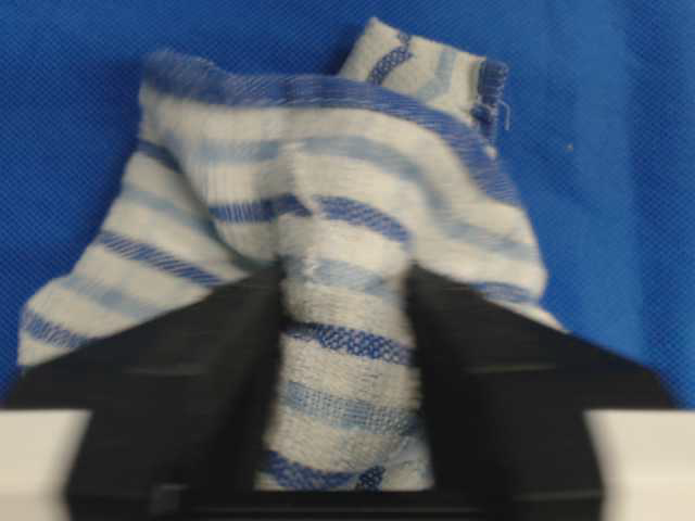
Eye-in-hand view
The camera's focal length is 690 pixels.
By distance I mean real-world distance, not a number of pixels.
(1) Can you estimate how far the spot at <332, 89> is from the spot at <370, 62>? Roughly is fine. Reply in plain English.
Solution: The direct distance between the spot at <370, 62> and the spot at <332, 89> works out to 4 centimeters.
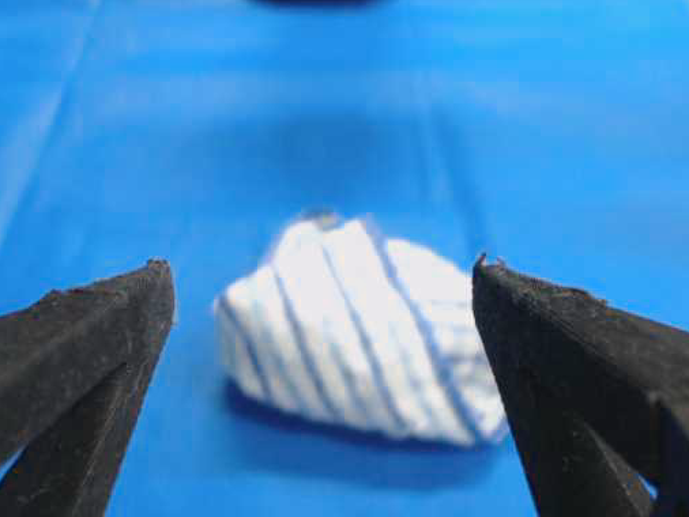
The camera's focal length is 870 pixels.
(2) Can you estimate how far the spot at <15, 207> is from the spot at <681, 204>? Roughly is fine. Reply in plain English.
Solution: The direct distance between the spot at <681, 204> and the spot at <15, 207> works out to 41 centimeters.
